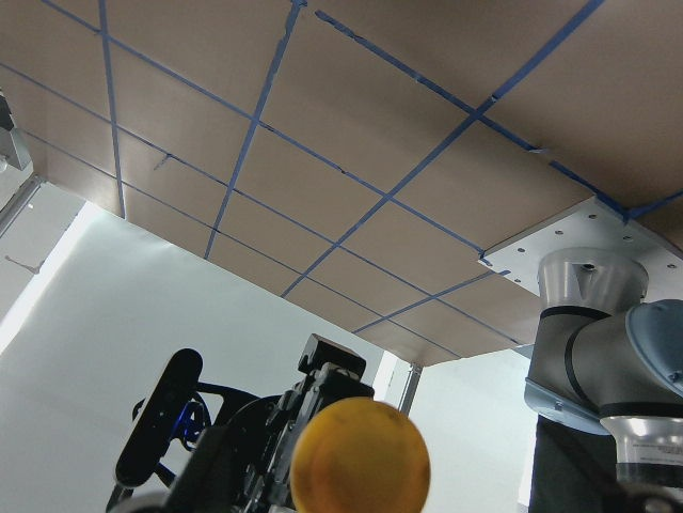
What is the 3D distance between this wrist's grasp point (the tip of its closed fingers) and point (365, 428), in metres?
0.010

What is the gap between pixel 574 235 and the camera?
708 mm

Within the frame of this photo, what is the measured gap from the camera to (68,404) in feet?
6.872

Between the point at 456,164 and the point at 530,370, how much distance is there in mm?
310

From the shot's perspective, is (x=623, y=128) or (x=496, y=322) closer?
(x=623, y=128)

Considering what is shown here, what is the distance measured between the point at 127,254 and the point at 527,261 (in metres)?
1.999

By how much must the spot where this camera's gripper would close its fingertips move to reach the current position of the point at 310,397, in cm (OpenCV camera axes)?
(-2.7, 0.8, 7.1)

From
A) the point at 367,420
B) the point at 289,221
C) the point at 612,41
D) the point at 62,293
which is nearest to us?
the point at 367,420

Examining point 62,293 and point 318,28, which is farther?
point 62,293

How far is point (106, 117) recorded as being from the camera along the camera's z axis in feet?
2.988

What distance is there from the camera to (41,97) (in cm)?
93.3

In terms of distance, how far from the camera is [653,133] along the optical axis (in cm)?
52.8

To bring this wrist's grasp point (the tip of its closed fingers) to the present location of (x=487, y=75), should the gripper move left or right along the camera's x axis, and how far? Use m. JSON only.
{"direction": "right", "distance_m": 0.144}

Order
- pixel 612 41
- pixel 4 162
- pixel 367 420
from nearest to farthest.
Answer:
pixel 367 420 < pixel 612 41 < pixel 4 162

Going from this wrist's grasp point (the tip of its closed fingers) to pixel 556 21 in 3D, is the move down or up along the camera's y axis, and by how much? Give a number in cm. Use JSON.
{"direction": "up", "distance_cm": 27.6}

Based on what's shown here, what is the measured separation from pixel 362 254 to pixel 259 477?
79.0 cm

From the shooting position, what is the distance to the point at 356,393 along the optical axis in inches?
8.26

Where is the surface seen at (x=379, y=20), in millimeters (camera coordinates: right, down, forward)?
(38, -252, 530)

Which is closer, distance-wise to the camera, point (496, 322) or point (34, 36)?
point (34, 36)

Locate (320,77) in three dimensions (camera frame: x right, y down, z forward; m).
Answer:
(-0.029, -0.228, 0.632)

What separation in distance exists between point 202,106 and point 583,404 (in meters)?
0.686

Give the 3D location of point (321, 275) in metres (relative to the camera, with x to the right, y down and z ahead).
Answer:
(-0.053, 0.045, 1.195)

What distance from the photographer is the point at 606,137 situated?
0.555m

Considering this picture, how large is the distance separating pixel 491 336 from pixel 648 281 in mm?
456

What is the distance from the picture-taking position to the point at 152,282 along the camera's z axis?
2.308 metres

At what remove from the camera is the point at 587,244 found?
28.05 inches

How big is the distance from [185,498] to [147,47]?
73.0cm
